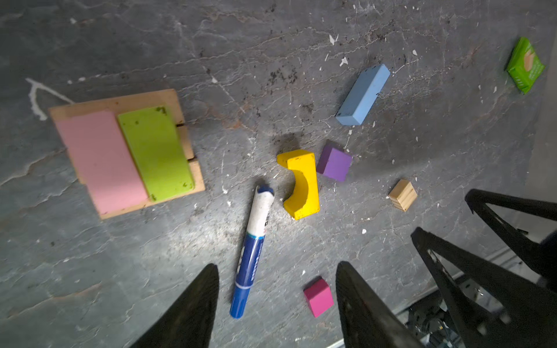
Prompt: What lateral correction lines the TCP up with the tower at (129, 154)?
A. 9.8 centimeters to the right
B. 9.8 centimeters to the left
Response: B

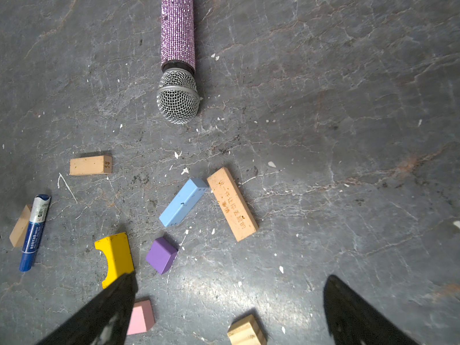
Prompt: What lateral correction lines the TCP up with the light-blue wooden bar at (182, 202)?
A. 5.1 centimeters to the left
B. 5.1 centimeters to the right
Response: A

